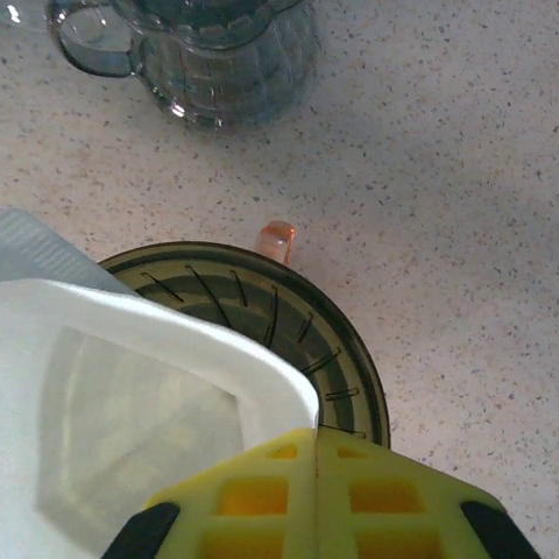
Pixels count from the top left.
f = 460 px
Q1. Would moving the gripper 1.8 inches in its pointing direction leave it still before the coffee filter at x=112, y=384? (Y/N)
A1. N

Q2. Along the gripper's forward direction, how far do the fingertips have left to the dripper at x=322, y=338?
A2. 3.9 centimeters from the fingertips.

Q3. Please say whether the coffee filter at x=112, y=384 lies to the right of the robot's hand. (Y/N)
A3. N

